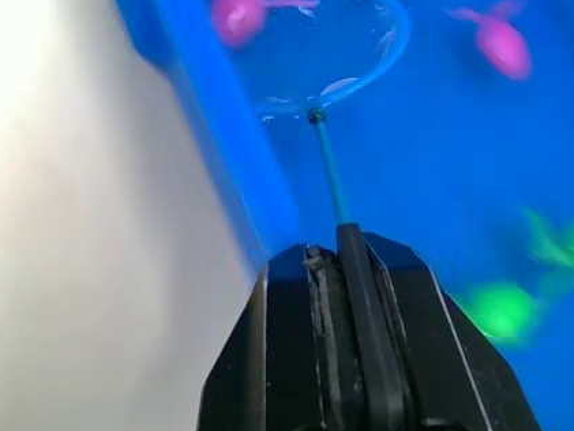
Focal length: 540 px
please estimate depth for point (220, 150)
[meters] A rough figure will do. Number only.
0.11
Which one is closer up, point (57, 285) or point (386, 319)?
point (386, 319)
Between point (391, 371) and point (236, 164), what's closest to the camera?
point (391, 371)
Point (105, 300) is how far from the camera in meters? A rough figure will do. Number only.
0.17
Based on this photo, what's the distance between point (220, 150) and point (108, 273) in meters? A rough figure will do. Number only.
0.09
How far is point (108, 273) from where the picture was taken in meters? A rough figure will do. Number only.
0.18
